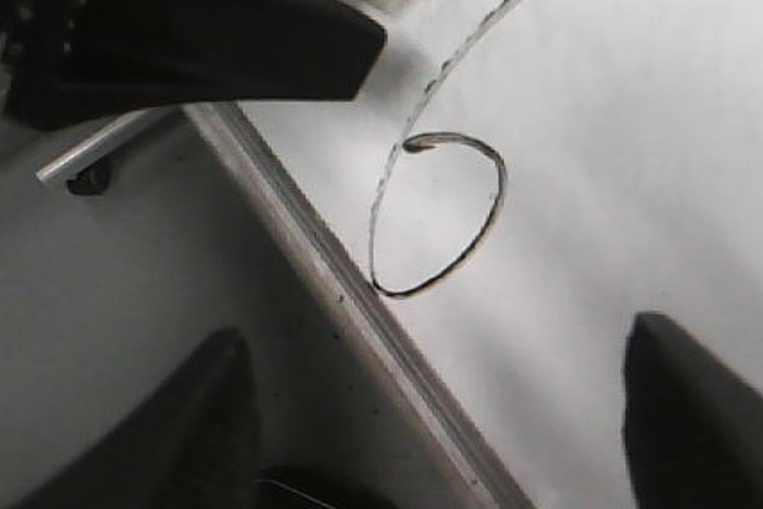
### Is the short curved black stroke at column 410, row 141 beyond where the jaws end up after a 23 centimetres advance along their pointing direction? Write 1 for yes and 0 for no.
0

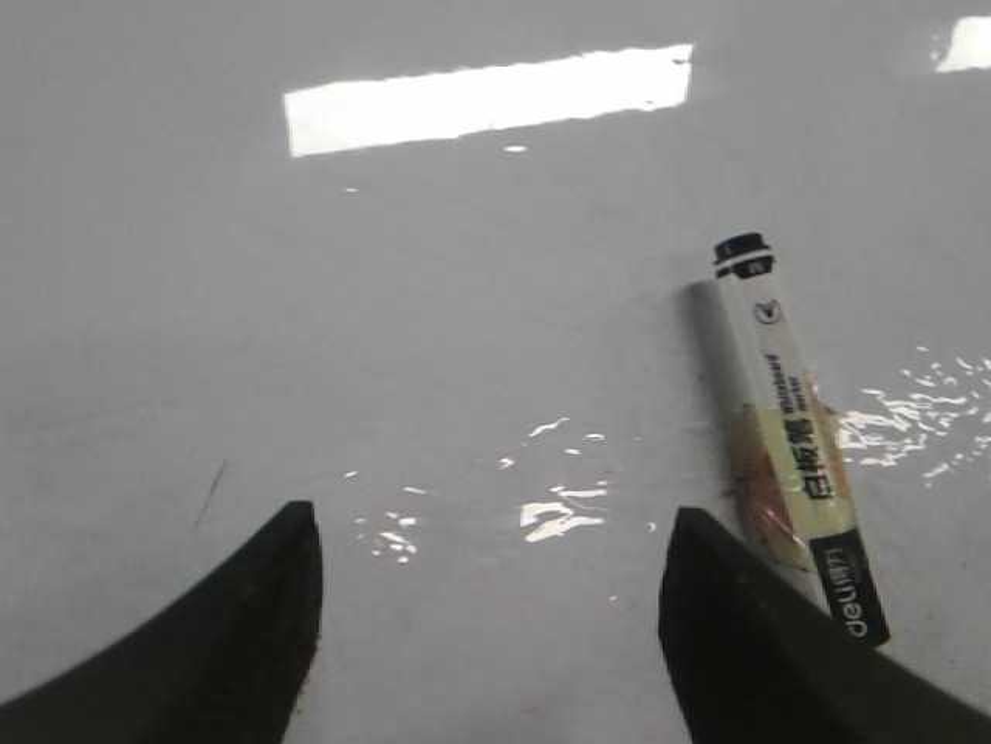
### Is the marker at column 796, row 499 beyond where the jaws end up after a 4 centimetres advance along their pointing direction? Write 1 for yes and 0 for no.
1

